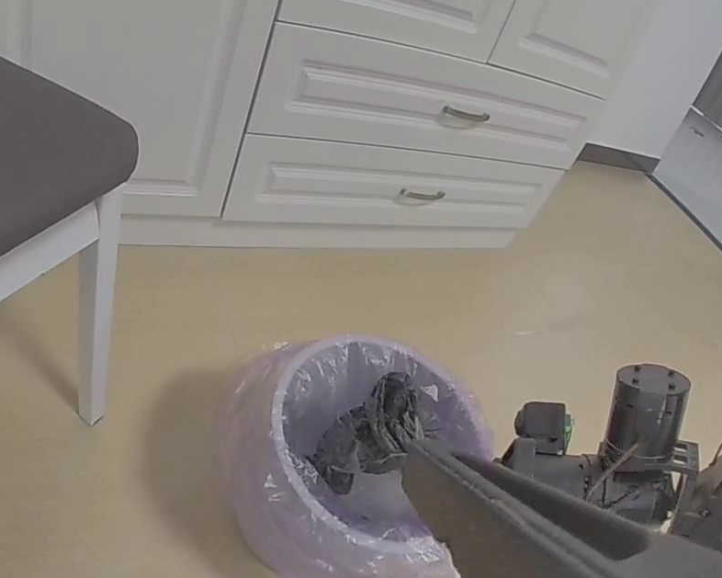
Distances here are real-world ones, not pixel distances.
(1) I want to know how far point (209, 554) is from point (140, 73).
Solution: Looks like 62.9 cm.
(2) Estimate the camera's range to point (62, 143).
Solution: Looks like 25.8 cm.
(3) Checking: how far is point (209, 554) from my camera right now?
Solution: The camera is 52.7 cm from point (209, 554).
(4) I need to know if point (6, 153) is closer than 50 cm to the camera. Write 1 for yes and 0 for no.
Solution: 1
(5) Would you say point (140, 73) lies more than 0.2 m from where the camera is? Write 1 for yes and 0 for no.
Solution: 1
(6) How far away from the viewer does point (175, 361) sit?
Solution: Looks like 67.8 cm.
